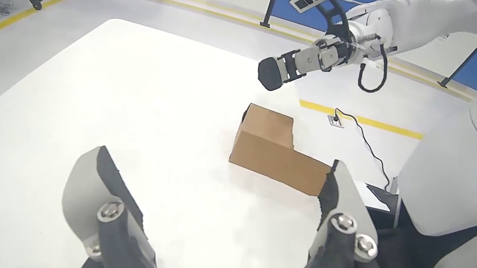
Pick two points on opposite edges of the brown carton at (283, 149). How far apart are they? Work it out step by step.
Real size ≈ 9.2 cm
Endpoints: (272, 178), (292, 129)
Apparent size = √((292 - 272)² + (178 - 129)²) = 53 px
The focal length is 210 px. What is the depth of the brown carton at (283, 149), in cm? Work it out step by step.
Distance from the camera = focal length × real size / apparent size = 210 × 9.2 / 53 = 36.5 cm
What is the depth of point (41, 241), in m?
0.226
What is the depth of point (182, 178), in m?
0.330
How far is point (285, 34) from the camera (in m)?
2.780
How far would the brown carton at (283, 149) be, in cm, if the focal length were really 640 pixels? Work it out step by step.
Distance from the camera = focal length × real size / apparent size = 640 × 9.2 / 53 = 111.1 cm
